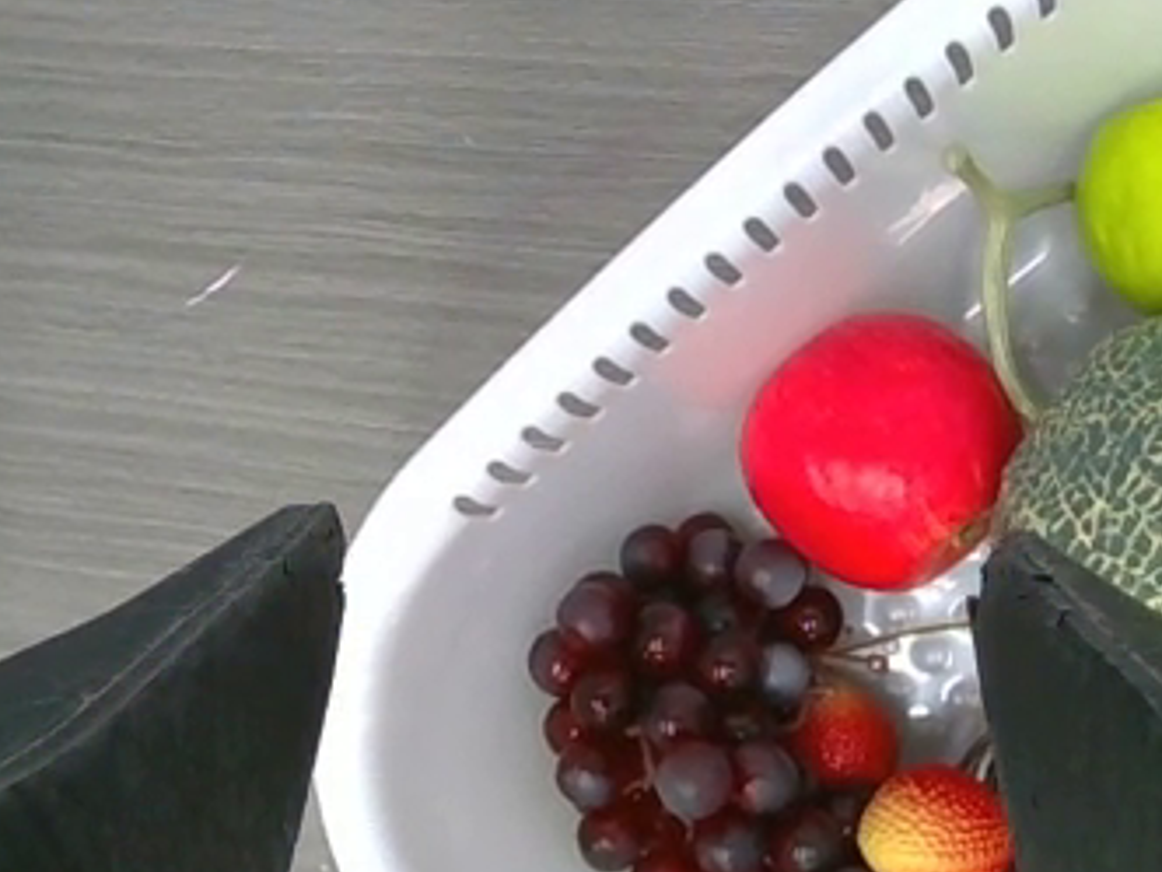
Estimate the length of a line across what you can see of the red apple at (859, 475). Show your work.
Actual size ≈ 7.5 cm
Endpoints: (797, 549), (970, 347)
Apparent size = sqrt((970 - 797)^2 + (549 - 347)^2) = 266 px
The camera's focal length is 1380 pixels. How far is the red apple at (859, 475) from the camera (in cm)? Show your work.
Distance from the camera = focal length * actual size / apparent size = 1380 * 7.5 / 266 = 38.9 cm
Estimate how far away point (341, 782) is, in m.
0.33
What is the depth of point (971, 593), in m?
0.43
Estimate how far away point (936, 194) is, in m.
0.36
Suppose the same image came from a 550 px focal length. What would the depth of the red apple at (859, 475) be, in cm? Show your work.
Distance from the camera = focal length * actual size / apparent size = 550 * 7.5 / 266 = 15.5 cm
